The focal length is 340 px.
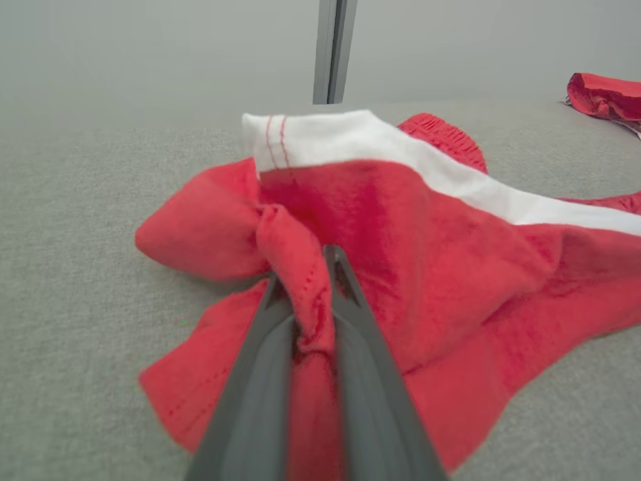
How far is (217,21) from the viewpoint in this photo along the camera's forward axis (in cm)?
52.1

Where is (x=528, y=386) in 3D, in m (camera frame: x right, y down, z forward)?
(0.089, 0.063, 0.143)

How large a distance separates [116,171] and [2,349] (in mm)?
135

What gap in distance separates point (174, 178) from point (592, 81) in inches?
20.64

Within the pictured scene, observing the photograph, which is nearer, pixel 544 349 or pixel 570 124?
pixel 544 349

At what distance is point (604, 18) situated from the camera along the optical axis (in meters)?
0.67

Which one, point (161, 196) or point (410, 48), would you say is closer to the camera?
point (161, 196)

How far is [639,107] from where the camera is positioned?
1.168ft

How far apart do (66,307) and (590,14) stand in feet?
3.21

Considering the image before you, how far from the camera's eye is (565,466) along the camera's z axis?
123mm

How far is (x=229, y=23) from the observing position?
52.7cm

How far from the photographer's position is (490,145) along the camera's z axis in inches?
11.62

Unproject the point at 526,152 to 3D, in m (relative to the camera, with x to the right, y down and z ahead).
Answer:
(0.181, -0.078, 0.292)

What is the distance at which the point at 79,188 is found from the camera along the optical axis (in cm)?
21.5

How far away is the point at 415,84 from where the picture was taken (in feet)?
2.23

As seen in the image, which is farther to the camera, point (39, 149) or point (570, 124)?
point (570, 124)

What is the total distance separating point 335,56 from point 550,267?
59.9cm
